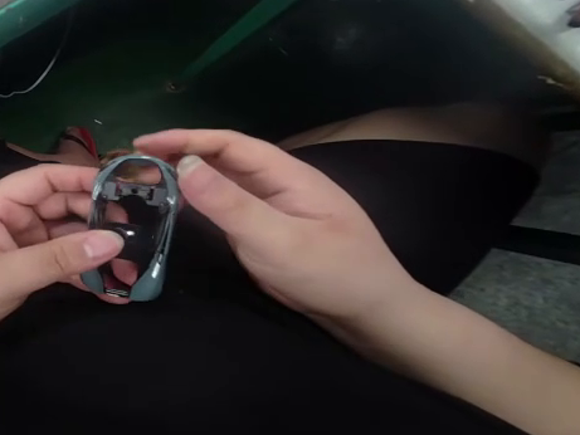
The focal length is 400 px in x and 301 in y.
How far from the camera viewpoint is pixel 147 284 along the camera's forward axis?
0.215 metres

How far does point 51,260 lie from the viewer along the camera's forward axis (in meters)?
0.173

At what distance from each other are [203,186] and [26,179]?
93 mm

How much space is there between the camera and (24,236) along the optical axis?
8.06 inches

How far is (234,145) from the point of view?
22.8cm

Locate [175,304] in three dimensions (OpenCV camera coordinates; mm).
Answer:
(-59, 69, 249)

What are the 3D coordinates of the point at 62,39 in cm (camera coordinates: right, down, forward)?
(-32.0, -38.6, 55.0)

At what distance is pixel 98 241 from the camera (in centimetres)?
18.5

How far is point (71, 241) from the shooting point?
17.9 centimetres

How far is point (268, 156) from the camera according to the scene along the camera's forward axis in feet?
0.758

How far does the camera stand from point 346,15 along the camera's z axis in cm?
112.9

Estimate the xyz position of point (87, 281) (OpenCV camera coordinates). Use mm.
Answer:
(-97, 52, 208)

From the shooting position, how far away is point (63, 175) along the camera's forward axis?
0.196 meters
